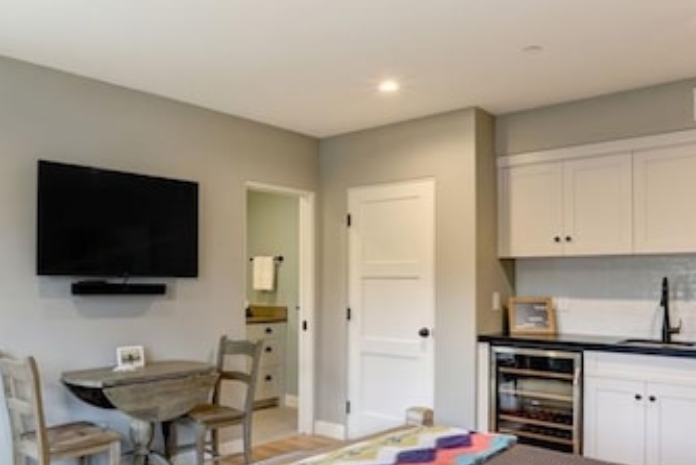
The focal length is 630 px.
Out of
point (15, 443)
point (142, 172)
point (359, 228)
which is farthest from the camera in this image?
point (359, 228)

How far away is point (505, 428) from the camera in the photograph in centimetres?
418

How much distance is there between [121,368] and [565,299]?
2.99 m

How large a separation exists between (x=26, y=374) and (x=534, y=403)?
9.92 feet

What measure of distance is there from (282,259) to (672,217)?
3427 millimetres

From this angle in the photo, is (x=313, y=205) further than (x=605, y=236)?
Yes

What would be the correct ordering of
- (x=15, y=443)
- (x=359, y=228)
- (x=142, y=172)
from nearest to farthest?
(x=15, y=443)
(x=142, y=172)
(x=359, y=228)

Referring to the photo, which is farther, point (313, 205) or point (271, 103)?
point (313, 205)

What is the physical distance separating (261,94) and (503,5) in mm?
1647

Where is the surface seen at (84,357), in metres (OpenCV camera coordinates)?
(-1.51, 0.72, 3.41)

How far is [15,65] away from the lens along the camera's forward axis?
10.5 ft

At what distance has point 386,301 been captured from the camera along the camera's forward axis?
473 cm

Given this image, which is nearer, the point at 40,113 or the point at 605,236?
the point at 40,113

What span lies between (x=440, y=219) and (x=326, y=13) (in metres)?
2.00

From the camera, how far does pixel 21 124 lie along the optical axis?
10.6 ft

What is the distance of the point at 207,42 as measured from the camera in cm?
309

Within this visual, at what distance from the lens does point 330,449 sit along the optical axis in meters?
2.18

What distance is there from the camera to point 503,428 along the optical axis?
418 centimetres

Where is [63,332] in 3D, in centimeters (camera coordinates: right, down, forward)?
(-160, 56, 333)

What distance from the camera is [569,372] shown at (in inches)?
156

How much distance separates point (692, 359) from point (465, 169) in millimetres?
1713

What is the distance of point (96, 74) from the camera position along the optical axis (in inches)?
137

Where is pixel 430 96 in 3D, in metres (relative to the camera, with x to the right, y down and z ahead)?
(0.49, -0.84, 4.14)
